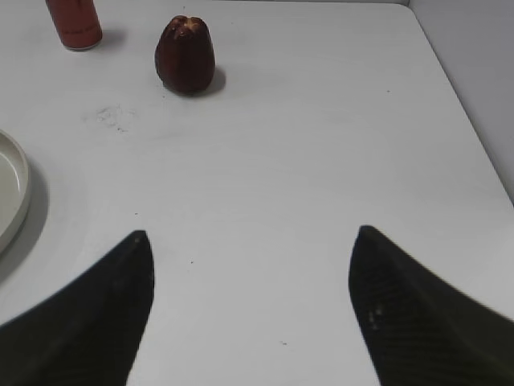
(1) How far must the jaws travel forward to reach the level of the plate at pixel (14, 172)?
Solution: Close to 25.6 centimetres.
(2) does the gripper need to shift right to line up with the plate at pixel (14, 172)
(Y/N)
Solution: N
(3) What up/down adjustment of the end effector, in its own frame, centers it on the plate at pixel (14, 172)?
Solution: It's 7.9 centimetres down in the gripper's frame.
